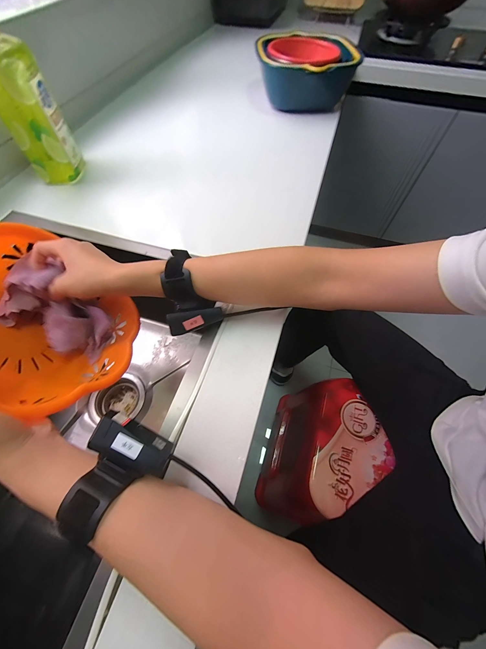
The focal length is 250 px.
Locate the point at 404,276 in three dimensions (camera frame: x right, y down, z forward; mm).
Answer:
(138, -41, 218)

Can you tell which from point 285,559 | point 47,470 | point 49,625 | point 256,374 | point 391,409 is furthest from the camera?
point 391,409

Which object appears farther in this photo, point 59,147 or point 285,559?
point 59,147

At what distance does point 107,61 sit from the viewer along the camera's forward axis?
935mm

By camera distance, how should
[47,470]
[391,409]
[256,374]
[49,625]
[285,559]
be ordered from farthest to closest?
[391,409] > [49,625] > [256,374] > [47,470] > [285,559]

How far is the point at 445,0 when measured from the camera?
0.84 m

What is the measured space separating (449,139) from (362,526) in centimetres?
140.2

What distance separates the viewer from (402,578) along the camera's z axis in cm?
39.7

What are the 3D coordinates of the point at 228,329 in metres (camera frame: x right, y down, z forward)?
(-0.019, 0.006, 0.338)

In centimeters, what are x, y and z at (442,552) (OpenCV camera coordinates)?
(31.8, 36.3, 40.8)

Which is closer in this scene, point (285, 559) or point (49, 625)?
point (285, 559)

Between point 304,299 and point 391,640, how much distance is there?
9.75 inches

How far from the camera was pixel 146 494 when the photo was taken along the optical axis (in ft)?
0.71

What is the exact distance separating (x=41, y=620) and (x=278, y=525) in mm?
603

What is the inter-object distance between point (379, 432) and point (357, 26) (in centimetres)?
165.4

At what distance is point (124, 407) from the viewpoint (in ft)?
1.75

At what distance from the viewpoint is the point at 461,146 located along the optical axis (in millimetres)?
1038

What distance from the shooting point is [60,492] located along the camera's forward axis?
8.11 inches

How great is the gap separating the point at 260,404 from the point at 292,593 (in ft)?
0.50

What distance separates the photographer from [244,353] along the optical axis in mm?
322

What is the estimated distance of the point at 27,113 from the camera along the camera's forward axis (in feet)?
1.29

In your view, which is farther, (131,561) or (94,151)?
(94,151)

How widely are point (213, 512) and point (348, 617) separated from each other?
4.36 inches
